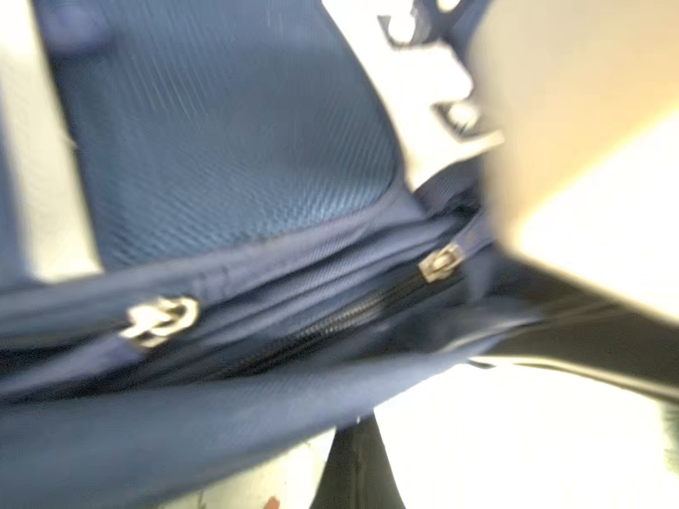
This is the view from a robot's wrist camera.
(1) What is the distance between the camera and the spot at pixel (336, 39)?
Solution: 11.3 cm
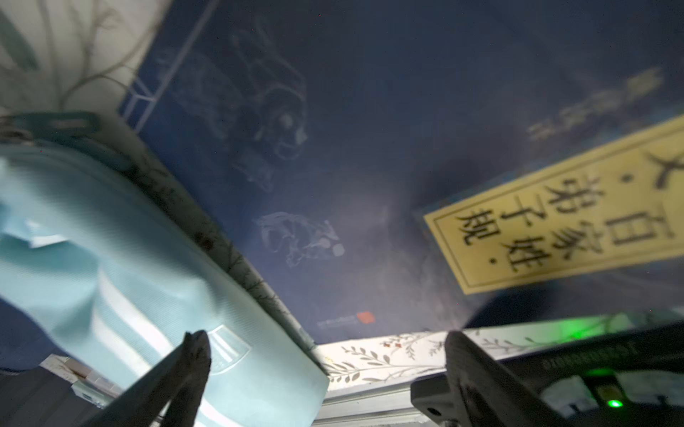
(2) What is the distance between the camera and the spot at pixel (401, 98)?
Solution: 6.1 cm
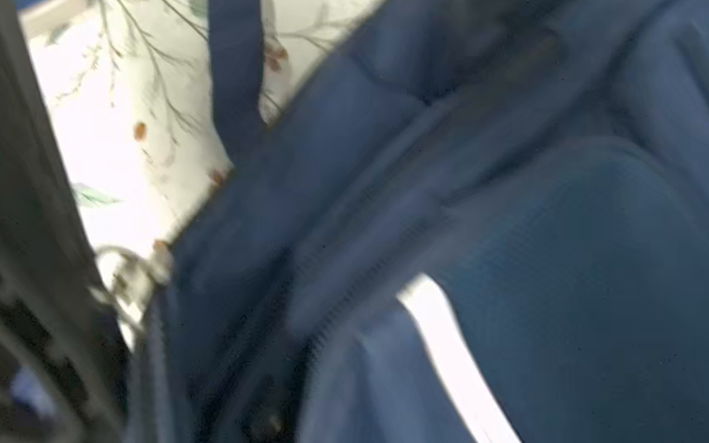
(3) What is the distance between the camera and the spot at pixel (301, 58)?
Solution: 25.9 cm
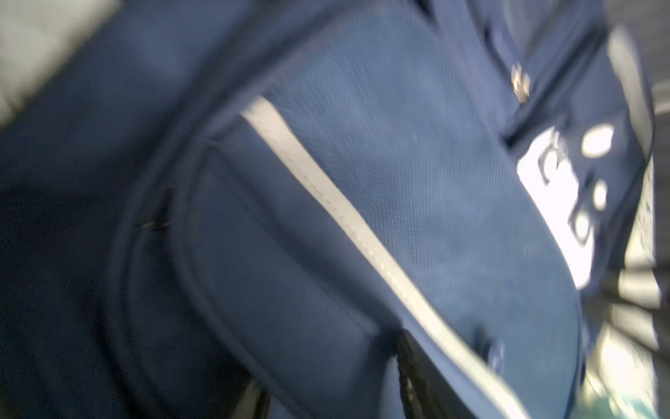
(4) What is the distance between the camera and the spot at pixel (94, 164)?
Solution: 6.4 cm
